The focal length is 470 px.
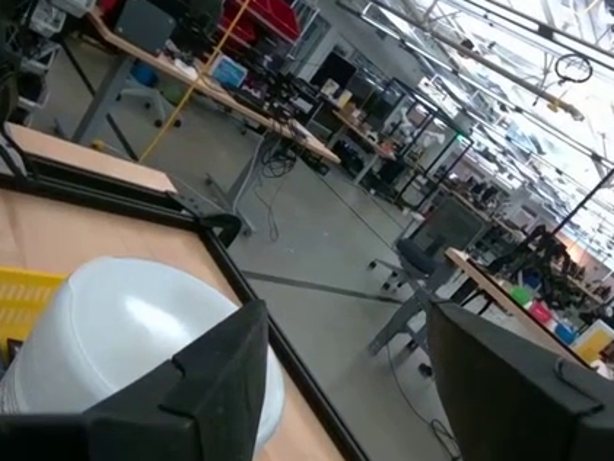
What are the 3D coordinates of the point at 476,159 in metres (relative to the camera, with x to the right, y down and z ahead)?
(1.708, -0.713, 4.811)

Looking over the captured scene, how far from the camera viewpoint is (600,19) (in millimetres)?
3804

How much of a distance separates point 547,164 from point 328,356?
125.08 inches

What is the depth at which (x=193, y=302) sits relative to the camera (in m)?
0.218

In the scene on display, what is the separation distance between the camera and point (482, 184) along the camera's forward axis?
4575mm

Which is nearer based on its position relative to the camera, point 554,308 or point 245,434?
point 245,434

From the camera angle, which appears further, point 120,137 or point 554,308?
point 120,137

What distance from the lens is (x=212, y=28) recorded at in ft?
8.635

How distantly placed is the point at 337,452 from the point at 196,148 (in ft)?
11.839

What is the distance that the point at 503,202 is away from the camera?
442.1 cm

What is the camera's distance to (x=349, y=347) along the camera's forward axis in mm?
2784

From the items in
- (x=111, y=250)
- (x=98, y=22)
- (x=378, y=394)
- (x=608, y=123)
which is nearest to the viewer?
(x=111, y=250)

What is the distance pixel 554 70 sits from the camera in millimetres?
4346

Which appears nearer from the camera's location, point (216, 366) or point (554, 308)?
point (216, 366)

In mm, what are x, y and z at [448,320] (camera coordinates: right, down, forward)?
(28, 18, 93)

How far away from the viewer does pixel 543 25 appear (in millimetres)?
4052

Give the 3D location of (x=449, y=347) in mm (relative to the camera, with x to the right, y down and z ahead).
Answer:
(28, 23, 92)

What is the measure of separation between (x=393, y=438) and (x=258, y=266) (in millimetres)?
1232

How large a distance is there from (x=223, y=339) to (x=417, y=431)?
8.858 ft

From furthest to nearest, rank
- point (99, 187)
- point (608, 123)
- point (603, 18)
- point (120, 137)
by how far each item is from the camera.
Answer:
point (608, 123) → point (603, 18) → point (120, 137) → point (99, 187)

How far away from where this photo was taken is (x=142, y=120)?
361.9cm

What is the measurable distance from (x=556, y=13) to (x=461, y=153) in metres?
1.389

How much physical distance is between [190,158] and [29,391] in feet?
11.773
